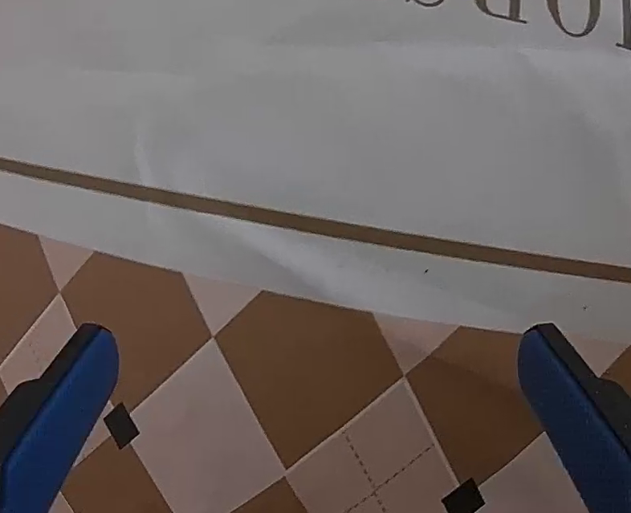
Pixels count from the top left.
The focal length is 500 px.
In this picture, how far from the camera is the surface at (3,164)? That's 16cm.
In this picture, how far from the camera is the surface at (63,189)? That's 16cm.
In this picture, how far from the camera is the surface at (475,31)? That's 14cm.
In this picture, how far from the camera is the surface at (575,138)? That's 14cm.
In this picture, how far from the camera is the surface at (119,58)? That's 15cm.
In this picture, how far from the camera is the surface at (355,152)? That's 15cm.
